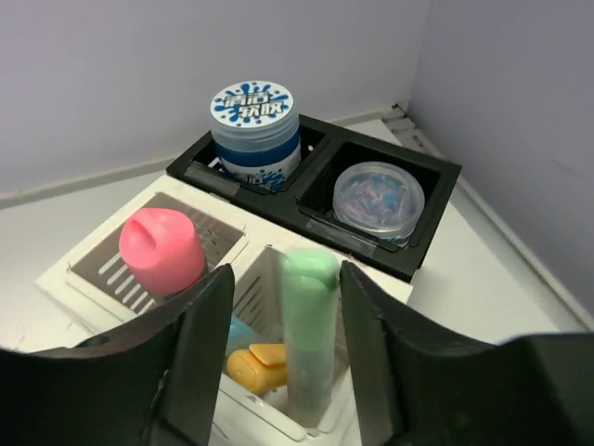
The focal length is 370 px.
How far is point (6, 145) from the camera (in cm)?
40.8
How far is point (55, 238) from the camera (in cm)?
39.7
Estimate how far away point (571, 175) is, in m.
0.347
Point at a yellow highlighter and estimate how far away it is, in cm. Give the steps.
Pixel: (258, 366)
Opposite edges: (255, 344), (258, 394)
Size in pixels = sqrt((258 - 255)^2 + (394 - 344)^2) = 50 px
Real size ≈ 2.3 cm
Distance from the camera = focal length * real size / size in pixels = 370 * 2.3 / 50 = 17.0 cm
